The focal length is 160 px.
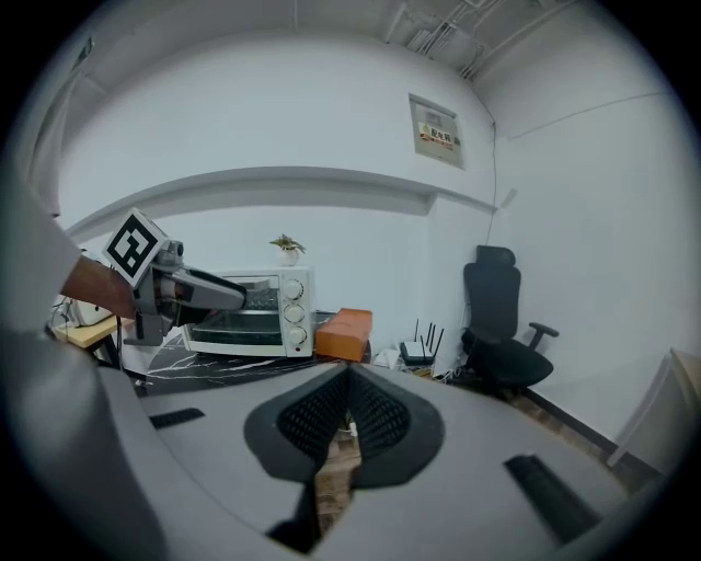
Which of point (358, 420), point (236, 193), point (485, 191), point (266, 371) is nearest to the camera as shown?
point (358, 420)

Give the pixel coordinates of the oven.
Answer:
(256, 312)

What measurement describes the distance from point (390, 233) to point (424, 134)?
757 millimetres

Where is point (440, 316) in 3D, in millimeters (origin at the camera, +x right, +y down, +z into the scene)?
(635, 253, 1111)

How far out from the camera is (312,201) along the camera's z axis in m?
0.89

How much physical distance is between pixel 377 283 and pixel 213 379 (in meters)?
0.93

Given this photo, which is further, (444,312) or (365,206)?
(444,312)

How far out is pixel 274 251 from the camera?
2.872 ft

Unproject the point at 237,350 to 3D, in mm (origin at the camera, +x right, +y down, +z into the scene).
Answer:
(-337, 199, 400)

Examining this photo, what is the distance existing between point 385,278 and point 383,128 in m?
0.93

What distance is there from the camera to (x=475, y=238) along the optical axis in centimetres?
107.2

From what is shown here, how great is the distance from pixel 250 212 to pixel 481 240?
1.61 meters

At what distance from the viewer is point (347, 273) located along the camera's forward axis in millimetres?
993

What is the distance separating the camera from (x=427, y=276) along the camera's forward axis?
1092 millimetres

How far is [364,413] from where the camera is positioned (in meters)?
0.08

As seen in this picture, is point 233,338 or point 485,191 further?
point 485,191

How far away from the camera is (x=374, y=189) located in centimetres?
95.6

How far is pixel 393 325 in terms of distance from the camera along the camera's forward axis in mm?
1120
